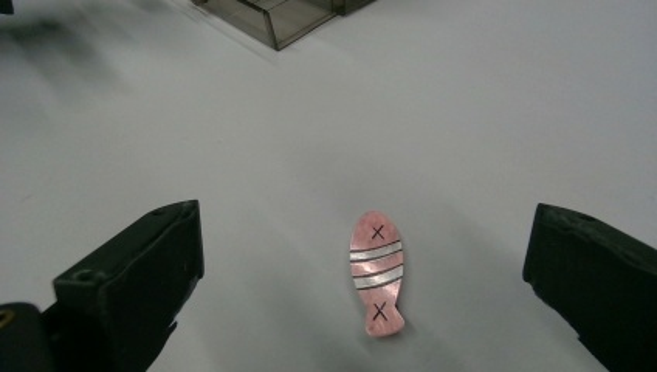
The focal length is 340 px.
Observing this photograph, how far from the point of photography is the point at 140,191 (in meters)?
0.184

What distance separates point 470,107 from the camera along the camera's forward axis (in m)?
0.201

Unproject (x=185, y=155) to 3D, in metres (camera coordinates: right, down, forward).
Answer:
(-0.084, -0.018, 0.198)

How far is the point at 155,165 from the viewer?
7.70 inches

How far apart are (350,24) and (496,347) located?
24.9cm

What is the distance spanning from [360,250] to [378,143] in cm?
6.7

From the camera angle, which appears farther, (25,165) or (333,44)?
(333,44)

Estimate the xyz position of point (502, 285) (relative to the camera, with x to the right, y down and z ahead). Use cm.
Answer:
(7.1, 4.1, 13.5)

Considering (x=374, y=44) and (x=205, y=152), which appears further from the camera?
(x=374, y=44)

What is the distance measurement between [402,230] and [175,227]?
0.107m

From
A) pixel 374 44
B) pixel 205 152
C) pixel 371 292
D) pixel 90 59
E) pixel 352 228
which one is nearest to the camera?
pixel 371 292

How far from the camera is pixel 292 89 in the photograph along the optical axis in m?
0.227

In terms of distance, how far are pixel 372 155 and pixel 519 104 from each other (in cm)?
9.6

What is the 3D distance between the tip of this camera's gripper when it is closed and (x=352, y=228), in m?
0.048

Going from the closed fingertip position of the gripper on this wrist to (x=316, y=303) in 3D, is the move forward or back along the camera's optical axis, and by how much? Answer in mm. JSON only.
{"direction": "forward", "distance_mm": 26}

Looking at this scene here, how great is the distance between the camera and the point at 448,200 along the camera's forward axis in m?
0.163

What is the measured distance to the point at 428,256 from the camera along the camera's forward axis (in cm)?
14.6

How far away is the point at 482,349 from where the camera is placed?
122 millimetres

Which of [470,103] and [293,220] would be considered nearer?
[293,220]

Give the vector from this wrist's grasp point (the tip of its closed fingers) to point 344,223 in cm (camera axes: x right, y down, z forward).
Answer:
(-0.1, 1.2, 4.8)

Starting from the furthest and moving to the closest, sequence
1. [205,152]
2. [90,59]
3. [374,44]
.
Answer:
[90,59], [374,44], [205,152]

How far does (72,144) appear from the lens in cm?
21.3

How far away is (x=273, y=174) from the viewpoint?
183 millimetres

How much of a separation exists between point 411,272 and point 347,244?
0.099 feet

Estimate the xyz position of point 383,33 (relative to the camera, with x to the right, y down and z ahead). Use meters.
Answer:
(0.043, -0.118, 0.261)

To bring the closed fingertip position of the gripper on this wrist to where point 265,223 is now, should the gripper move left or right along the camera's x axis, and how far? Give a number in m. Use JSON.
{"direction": "left", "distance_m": 0.039}

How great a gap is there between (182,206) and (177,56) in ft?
0.764
